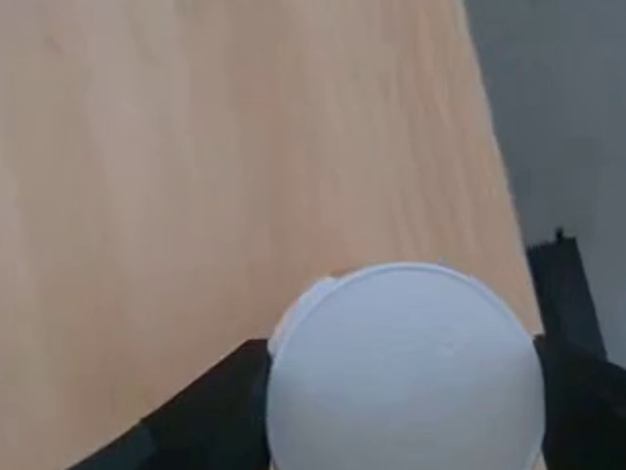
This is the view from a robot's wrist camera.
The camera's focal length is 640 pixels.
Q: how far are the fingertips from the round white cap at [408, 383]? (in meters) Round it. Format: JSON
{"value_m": 0.01}
